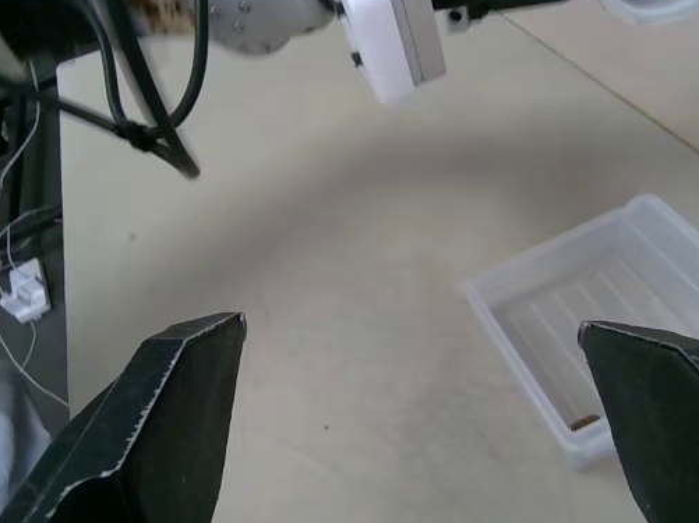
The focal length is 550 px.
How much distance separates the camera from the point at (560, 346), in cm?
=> 26.9 centimetres or so.
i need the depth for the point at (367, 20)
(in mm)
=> 195 millimetres, roughly.
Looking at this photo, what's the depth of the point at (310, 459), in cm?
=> About 26.4 centimetres from the camera.
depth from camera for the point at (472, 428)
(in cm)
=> Close to 25.4 centimetres.
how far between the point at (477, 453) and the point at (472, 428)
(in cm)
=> About 1.2 centimetres apart.
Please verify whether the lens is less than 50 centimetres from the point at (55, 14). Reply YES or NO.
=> YES
